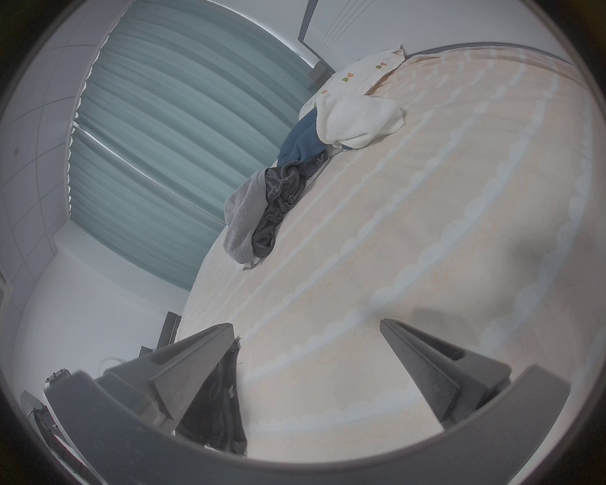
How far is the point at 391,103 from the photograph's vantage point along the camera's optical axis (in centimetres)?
20.3

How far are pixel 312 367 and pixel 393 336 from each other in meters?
0.11

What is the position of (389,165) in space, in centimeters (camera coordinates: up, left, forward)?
(10.7, -12.2, 19.9)

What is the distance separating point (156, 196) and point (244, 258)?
1.85 metres

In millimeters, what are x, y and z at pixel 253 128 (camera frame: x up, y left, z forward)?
(969, 414, 1188)

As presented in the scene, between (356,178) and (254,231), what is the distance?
0.23 meters

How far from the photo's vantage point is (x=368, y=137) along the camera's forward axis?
9.43 inches

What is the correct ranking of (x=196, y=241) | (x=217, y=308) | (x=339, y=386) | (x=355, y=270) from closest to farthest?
1. (x=339, y=386)
2. (x=355, y=270)
3. (x=217, y=308)
4. (x=196, y=241)

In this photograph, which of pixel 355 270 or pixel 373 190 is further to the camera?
pixel 373 190

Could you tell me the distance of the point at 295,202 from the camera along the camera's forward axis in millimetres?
388

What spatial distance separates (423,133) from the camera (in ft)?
0.56

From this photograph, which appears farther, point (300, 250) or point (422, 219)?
point (300, 250)

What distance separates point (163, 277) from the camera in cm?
210.7

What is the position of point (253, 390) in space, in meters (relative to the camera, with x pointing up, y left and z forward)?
(-0.213, 0.072, 0.182)

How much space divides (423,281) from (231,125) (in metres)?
1.60

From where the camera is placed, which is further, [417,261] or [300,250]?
[300,250]

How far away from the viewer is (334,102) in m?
0.23

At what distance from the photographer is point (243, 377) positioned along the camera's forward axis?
0.21 metres

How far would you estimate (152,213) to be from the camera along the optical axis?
1456mm

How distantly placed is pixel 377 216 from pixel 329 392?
188 mm

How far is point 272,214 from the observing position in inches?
14.82

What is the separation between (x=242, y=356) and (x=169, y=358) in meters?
0.26

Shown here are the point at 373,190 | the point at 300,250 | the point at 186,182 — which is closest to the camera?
the point at 373,190
